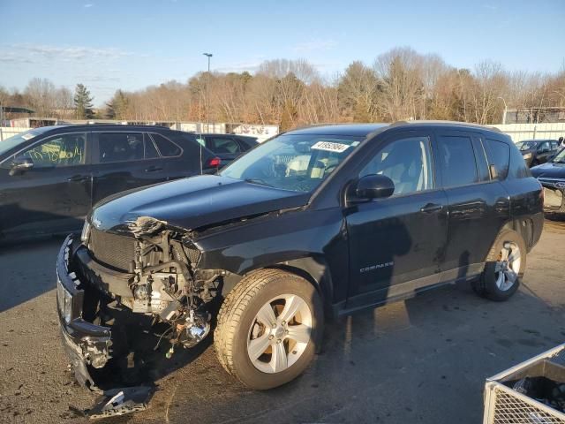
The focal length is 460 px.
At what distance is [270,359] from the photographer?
3.25 metres

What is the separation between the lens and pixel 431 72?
60281 millimetres

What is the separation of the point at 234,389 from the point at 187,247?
1.08 m

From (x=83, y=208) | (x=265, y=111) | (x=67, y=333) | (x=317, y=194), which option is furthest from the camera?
(x=265, y=111)

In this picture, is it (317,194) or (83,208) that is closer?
(317,194)

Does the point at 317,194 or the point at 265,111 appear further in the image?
the point at 265,111

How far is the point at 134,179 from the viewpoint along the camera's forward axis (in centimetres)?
731

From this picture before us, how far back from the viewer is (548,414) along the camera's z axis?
1880 mm

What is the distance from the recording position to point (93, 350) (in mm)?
2803

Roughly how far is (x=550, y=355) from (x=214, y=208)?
217 centimetres

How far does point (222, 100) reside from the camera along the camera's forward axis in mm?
75938

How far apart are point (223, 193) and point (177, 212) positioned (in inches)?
22.1

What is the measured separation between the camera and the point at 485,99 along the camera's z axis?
5659 centimetres

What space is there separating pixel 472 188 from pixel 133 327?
3375 millimetres

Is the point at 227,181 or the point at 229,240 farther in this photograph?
the point at 227,181

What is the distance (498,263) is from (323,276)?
2.51m

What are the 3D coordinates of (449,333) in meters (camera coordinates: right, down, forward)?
(1.54, 1.12, 4.23)

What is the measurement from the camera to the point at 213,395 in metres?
3.16

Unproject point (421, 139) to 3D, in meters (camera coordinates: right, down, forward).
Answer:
(1.28, -0.67, 4.25)

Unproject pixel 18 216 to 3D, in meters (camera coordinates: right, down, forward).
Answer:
(-3.63, 0.07, 6.34)

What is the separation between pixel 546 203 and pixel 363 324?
656cm

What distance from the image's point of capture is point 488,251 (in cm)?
480

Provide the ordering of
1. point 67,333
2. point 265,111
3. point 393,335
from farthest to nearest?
point 265,111 → point 393,335 → point 67,333
